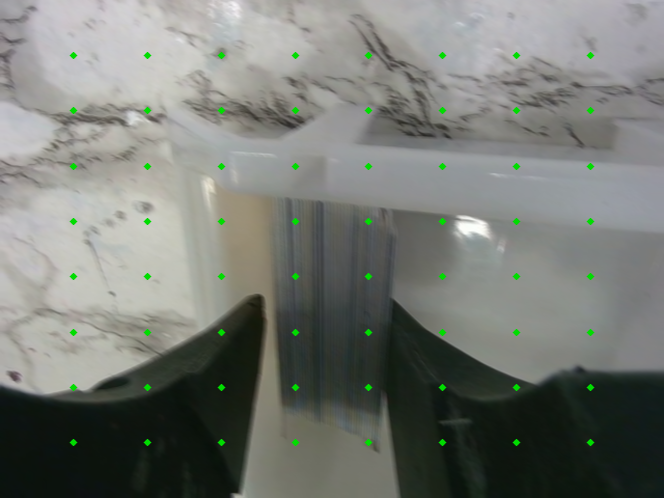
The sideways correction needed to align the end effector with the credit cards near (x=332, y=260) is 5 mm right.
